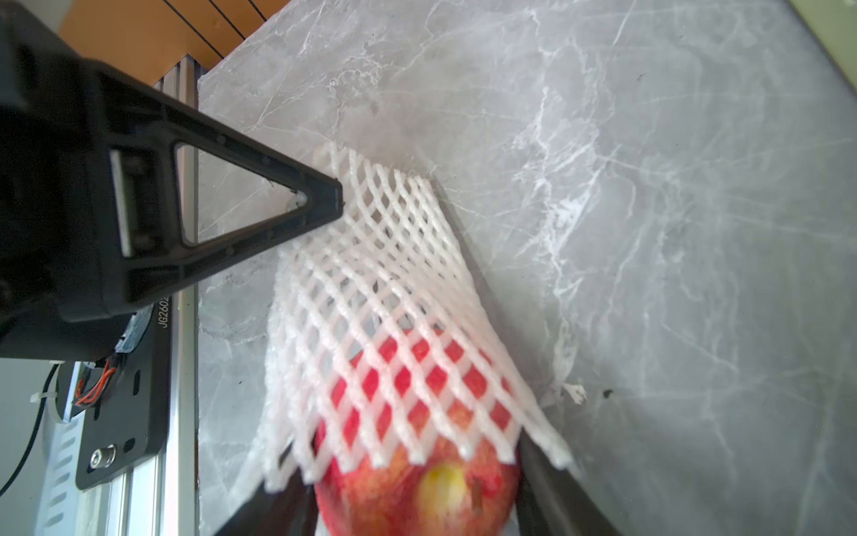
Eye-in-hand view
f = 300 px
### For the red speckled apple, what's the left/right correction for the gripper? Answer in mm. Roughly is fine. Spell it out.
Left fourteen millimetres

